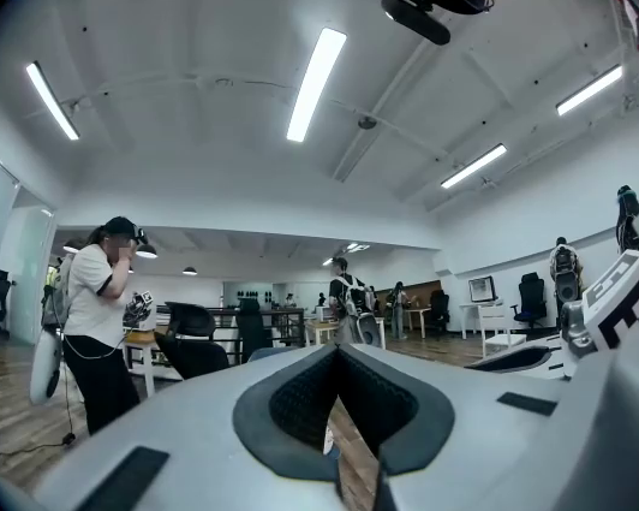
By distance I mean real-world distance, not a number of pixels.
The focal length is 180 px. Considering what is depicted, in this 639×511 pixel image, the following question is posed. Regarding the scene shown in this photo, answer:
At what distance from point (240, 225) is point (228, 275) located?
3154mm

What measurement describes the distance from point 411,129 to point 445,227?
2556mm

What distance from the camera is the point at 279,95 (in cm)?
152.9

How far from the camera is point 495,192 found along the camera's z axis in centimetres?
257.5

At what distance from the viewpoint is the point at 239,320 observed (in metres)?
1.706

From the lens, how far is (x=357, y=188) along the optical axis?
10.769 feet

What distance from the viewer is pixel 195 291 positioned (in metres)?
4.737

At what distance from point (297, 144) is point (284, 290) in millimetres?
3722

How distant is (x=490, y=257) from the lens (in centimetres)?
271.1

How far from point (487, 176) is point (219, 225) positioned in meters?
4.643

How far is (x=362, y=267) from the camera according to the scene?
6144mm

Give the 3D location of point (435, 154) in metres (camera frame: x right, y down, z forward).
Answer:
(1.958, -1.743, 2.509)

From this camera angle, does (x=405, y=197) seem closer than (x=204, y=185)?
No

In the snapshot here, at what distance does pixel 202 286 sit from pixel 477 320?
7066 millimetres

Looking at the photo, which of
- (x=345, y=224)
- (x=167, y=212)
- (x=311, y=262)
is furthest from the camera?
(x=311, y=262)

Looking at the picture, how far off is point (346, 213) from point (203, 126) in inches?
105.64

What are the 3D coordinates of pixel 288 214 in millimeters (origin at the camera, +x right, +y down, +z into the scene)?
(-470, -623, 2717)

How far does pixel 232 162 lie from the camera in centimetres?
259.3

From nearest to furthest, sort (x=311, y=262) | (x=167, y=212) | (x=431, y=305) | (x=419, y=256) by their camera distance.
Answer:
(x=167, y=212), (x=431, y=305), (x=419, y=256), (x=311, y=262)

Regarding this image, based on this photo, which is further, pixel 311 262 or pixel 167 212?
pixel 311 262

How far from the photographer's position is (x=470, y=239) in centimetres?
311.6

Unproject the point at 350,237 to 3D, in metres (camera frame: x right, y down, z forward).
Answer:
(0.510, -0.302, 2.974)

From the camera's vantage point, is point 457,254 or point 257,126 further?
point 457,254
